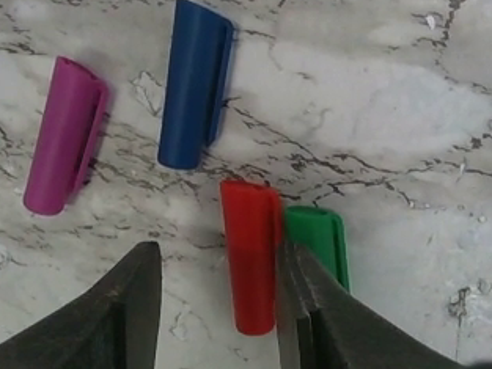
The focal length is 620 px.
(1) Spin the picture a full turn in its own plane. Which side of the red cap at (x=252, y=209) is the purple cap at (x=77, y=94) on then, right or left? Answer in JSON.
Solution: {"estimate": "left"}
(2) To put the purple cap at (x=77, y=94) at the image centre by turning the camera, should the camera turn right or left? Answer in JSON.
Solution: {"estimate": "left"}
